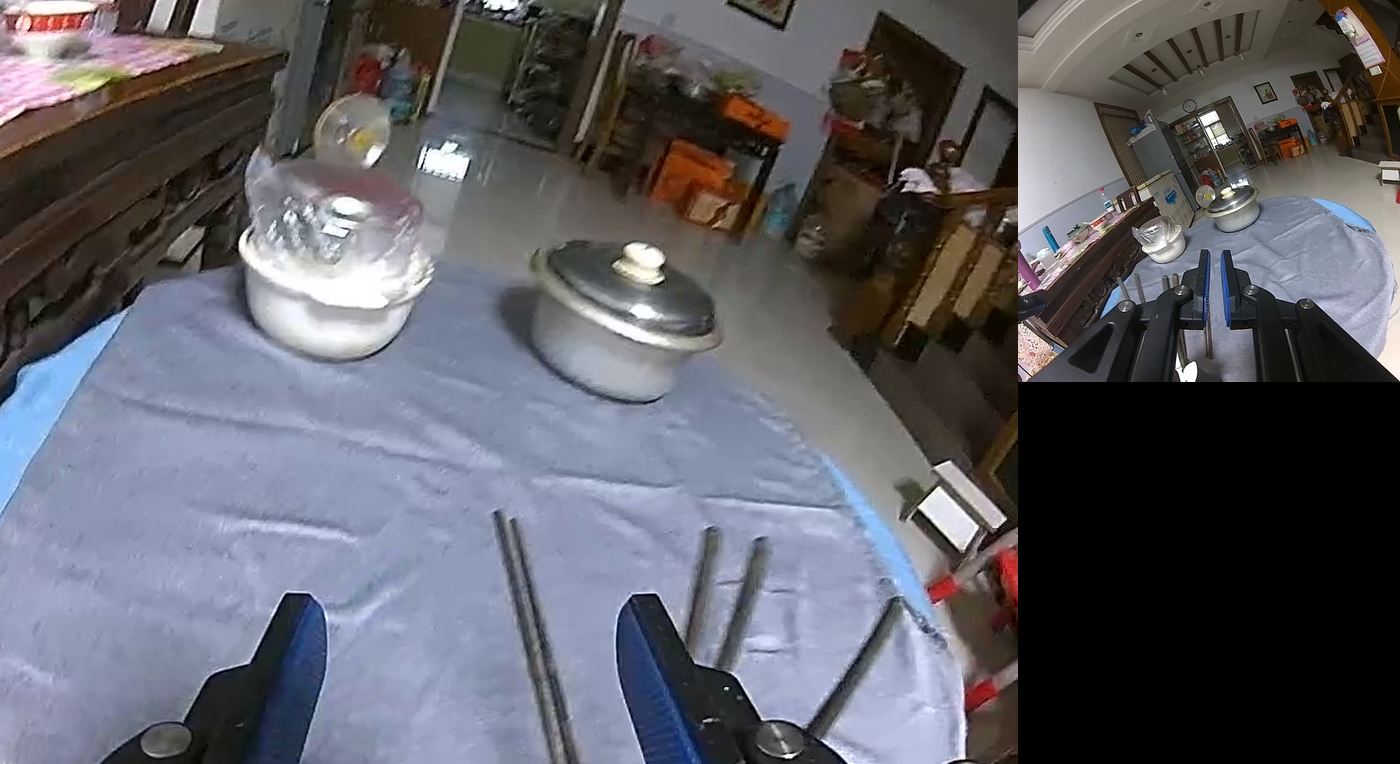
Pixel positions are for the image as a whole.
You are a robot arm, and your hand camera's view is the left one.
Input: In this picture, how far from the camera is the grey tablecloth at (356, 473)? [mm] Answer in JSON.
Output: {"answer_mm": 517}
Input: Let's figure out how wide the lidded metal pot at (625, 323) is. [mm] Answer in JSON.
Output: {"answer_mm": 206}
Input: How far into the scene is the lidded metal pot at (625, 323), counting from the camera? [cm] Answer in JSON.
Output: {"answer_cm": 64.5}
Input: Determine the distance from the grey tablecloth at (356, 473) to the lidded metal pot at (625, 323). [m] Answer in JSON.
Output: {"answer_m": 0.302}
